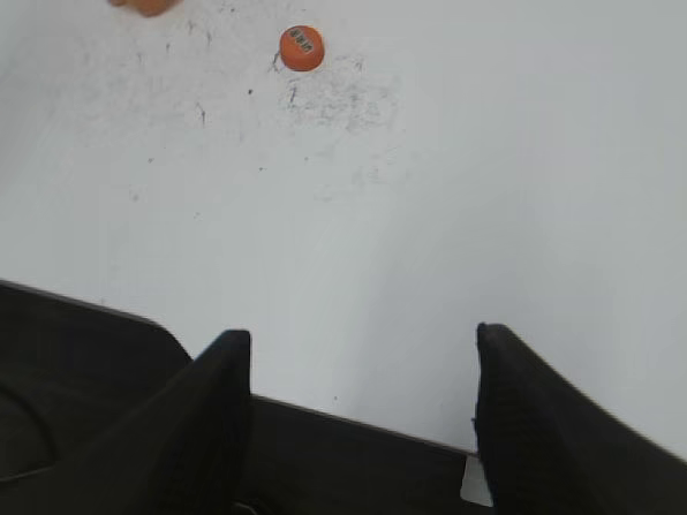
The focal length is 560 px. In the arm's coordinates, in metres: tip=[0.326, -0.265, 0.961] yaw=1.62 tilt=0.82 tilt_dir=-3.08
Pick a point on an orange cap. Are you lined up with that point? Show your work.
Orange cap: at (301, 43)
Going straight down, the gripper lands at: (368, 477)
Gap right in the image ≈ -0.040 m
Gap up in the image ≈ 0.252 m
Image right, in the arm's axes = (cos(yaw), sin(yaw)) = (cos(1.62), sin(1.62)) = (-0.049, 0.999)
Image up, in the arm's axes = (-sin(yaw), cos(yaw)) = (-0.999, -0.049)
Move = gap right × image right + gap up × image up = -0.040 × (-0.049, 0.999) + 0.252 × (-0.999, -0.049) = (-0.250, -0.052) m
Target = tip + move = (0.326, -0.265) + (-0.250, -0.052) = (0.076, -0.317) m
Length of the move = √((-0.250)² + (-0.052)²) = 0.255 m
Lined up (within 0.02 m)? 0.255 ≥ 0.02, so no
